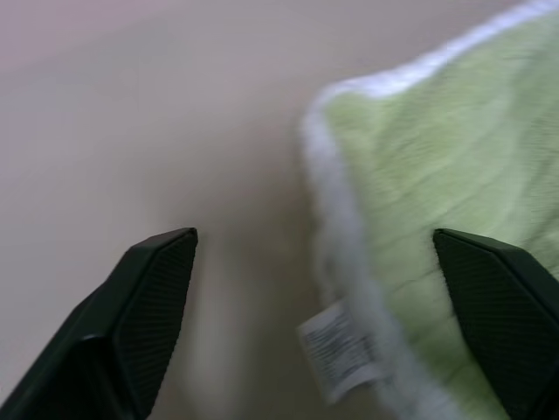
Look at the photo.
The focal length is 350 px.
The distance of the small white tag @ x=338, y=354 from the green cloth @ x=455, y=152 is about 3 in.
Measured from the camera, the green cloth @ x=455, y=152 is 4 in away.
